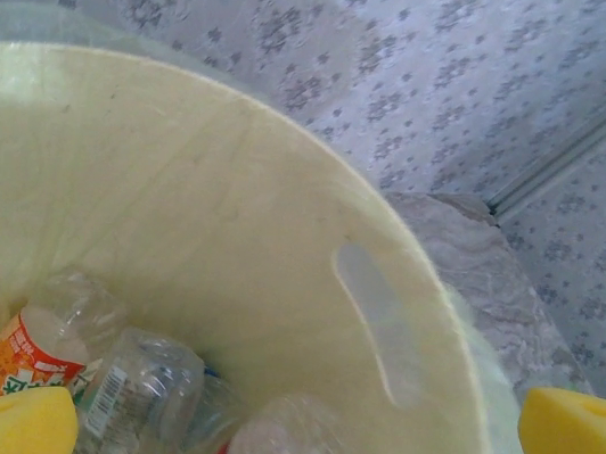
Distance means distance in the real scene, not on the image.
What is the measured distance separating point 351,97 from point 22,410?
0.49 m

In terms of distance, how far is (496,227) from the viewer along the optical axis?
82.6cm

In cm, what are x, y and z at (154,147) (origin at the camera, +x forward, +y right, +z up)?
(23.2, -7.7, 4.1)

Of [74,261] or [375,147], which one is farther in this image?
[375,147]

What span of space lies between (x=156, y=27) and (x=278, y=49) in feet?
0.38

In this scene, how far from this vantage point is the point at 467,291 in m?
0.69

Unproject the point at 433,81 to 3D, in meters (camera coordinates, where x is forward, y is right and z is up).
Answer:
(0.541, 0.155, 0.173)

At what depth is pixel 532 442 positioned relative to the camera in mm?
89

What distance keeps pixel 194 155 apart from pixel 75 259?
0.12m

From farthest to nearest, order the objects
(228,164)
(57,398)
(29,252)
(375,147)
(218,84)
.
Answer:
(375,147), (29,252), (228,164), (218,84), (57,398)

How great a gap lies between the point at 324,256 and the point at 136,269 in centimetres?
14.1

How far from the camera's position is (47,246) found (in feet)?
0.88

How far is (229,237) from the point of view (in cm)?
27.1

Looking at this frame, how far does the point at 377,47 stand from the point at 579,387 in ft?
1.94

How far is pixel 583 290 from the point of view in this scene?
780mm

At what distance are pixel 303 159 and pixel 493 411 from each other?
14.1 cm

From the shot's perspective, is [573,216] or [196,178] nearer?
[196,178]

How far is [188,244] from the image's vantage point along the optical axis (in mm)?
285

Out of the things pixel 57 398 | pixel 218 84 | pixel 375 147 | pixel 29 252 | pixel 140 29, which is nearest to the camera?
pixel 57 398

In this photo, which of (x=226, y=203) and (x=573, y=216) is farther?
(x=573, y=216)

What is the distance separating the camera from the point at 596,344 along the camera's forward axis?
76.1cm

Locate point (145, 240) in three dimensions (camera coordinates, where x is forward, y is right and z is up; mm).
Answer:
(285, -102, -9)

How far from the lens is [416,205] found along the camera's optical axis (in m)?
0.75
